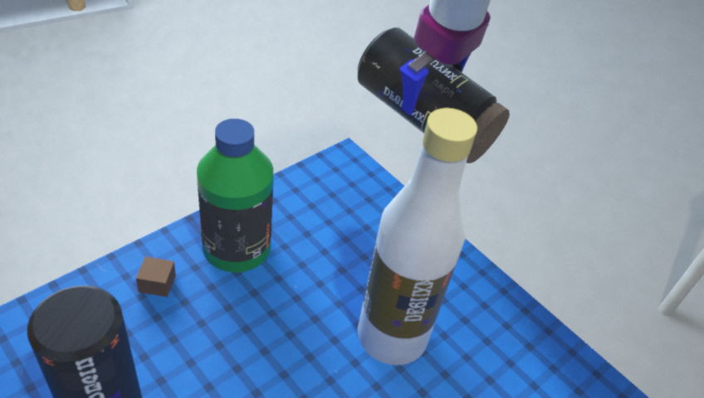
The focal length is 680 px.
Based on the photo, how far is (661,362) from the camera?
1.324 m

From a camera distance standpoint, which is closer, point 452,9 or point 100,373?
point 100,373

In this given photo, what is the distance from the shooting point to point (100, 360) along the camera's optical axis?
396 mm

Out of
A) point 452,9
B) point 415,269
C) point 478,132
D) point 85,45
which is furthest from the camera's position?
point 85,45

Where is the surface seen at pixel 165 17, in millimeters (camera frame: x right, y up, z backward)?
(-533, 519, -1947)

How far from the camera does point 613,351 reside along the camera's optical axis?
133.0cm

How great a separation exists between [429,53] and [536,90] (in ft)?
4.533

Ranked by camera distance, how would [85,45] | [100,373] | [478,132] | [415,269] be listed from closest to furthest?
[100,373]
[415,269]
[478,132]
[85,45]

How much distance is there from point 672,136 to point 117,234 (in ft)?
4.687

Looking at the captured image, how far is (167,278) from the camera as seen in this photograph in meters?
0.563

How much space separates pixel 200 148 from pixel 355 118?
39.9cm

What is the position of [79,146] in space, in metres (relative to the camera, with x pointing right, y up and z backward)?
(-0.623, 0.120, -1.554)

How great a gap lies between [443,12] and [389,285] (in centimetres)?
24.0

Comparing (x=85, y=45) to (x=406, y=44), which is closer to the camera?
(x=406, y=44)

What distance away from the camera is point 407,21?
2.075 metres

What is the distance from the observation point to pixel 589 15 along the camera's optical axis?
7.307 feet

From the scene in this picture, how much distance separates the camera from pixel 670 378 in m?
1.301

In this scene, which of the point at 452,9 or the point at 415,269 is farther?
the point at 452,9

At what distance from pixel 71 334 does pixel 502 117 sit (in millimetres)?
427

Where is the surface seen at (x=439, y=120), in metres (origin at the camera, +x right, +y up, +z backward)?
(0.053, 0.047, -0.408)

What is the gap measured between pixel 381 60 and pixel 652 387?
3.134ft

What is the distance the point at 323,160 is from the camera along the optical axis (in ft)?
2.330

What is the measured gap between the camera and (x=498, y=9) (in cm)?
218.8
